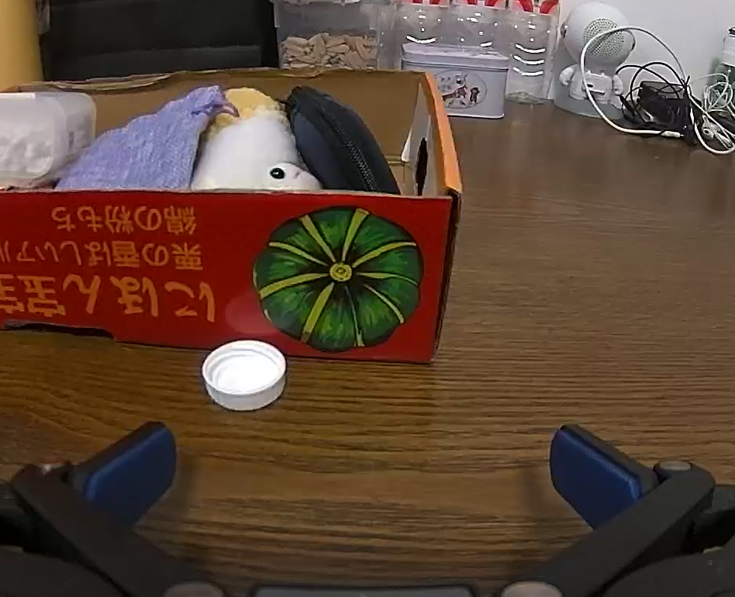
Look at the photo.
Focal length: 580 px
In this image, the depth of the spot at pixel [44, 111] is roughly 261mm.
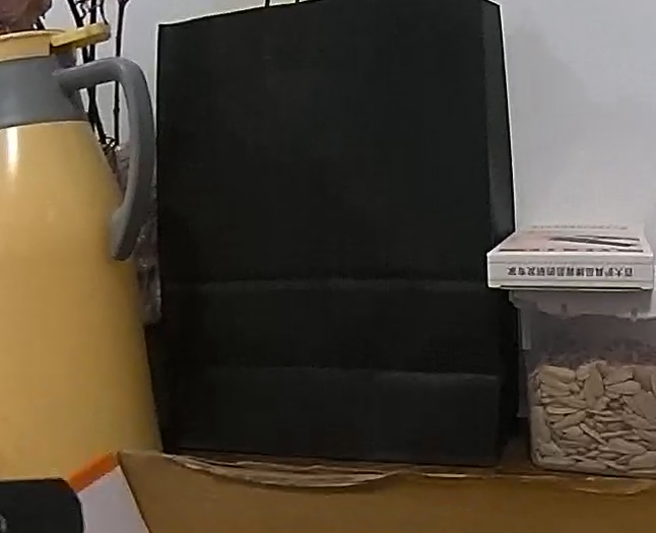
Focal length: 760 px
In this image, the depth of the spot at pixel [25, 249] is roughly 434mm.
